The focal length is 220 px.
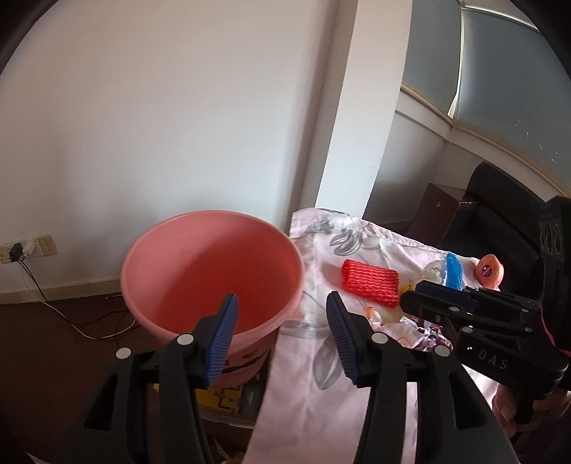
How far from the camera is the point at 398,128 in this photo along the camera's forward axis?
3.335ft

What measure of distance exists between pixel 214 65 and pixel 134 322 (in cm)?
89.1

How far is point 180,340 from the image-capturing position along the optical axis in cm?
7.5

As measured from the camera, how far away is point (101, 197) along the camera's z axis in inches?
20.11

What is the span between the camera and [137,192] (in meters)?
0.571

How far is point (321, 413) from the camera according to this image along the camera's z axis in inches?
5.98

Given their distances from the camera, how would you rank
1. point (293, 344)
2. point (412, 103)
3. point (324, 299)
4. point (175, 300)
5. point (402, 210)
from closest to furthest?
point (293, 344), point (324, 299), point (175, 300), point (412, 103), point (402, 210)

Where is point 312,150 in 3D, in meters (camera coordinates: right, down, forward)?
(0.100, -0.326, 0.735)

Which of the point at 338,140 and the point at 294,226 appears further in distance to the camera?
the point at 338,140

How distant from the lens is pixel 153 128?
1.595 ft

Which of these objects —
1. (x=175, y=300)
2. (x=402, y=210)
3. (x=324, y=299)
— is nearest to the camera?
(x=324, y=299)

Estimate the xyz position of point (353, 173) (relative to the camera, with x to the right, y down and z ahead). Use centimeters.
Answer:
(25.4, -25.2, 75.7)

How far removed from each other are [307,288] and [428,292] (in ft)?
0.498

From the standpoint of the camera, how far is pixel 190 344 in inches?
2.88

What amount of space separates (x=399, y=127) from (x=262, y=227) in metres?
1.171

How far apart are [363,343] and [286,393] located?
0.130 meters

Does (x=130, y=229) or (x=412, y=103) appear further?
(x=412, y=103)

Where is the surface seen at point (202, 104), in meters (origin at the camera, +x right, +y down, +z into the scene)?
(-0.236, -0.397, 0.510)

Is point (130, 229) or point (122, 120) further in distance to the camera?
point (130, 229)

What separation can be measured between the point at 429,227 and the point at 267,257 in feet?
2.837

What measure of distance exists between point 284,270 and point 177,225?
17.7cm

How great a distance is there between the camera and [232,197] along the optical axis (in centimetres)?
74.5

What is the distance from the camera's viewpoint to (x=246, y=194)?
0.761m
